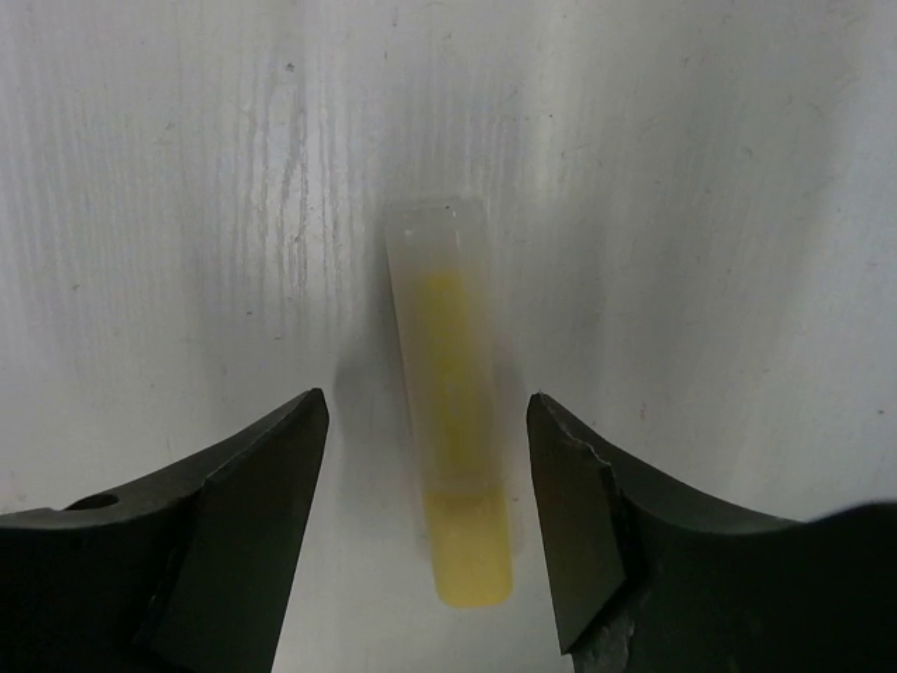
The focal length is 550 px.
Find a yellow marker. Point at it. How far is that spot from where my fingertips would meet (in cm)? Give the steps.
Where the fingertips would meet: at (425, 406), depth ≈ 14.9 cm
Yellow marker: at (454, 419), depth ≈ 14.5 cm
Forward = object depth - fingertip depth = 14.5 - 14.9 = -0.4 cm
Right of the fingertips ≈ 0.8 cm
Down from the fingertips ≈ 0.3 cm
Straight-line distance = √(forward² + right² + down²) = √((-0.4)² + 0.8² + 0.3²) = 0.9 cm
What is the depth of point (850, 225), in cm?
13.4
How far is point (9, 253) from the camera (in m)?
0.147
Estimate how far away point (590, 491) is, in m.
0.085
